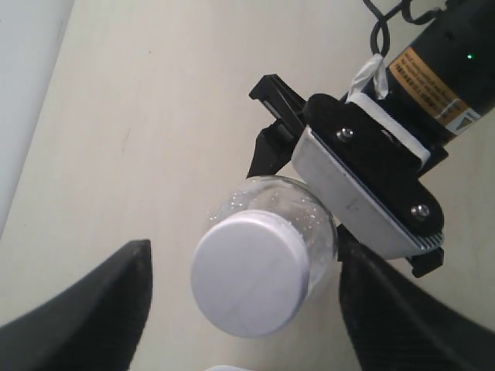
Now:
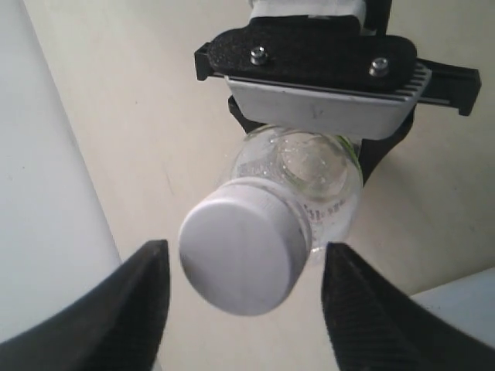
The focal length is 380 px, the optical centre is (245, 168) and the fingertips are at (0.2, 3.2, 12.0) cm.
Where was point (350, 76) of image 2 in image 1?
[396, 202]
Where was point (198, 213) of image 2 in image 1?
[235, 226]
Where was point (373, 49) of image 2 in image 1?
[421, 195]
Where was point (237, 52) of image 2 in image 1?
[330, 118]
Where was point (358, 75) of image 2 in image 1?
[402, 205]
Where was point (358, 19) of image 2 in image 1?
[421, 164]
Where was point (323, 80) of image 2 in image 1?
[376, 190]
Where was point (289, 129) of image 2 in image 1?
[314, 197]
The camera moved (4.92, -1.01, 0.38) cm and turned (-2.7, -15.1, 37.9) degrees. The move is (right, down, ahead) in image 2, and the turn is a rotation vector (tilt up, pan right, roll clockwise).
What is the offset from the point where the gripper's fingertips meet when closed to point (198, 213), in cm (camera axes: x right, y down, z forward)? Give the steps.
Match in image 1: (235, 226)
Lens distortion: small
Corrected for the turn = (235, 226) rotated by (2.7, 15.1, -37.9) degrees = (363, 172)
Shift in x = 363 - 198 = 165 px
Pixels from centre = 363 - 245 = 118 px
Depth = (focal length × move right - pixels from centre × move ahead) / shift = (380 × 4.92 - 118 × 0.38) / 165 = (1869.6 - 44.84) / 165 = 1824.76 / 165 = 11.1 cm
Right of the camera = (x - centre x) × depth / focal length = (198 - 245) × 11.1 / 380 = -1.4 cm
Down from the camera = (y - centre y) × depth / focal length = (213 - 168) × 11.1 / 380 = 1.3 cm
From the fingertips = (right, down, depth) - fingertips = (-1.4, 1.3, 11.1) - (0.2, 3.2, 12.0) = (-1.6, -1.9, -0.9) cm
Between the fingers? no
